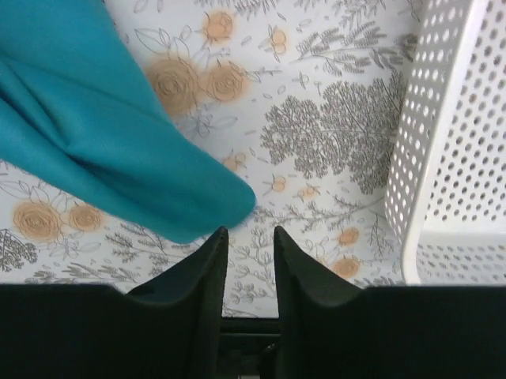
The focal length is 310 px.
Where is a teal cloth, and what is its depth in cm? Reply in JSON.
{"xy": [84, 124], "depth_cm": 20.5}
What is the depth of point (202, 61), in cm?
23.3
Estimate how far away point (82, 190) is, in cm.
22.9
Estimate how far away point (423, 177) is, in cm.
18.3
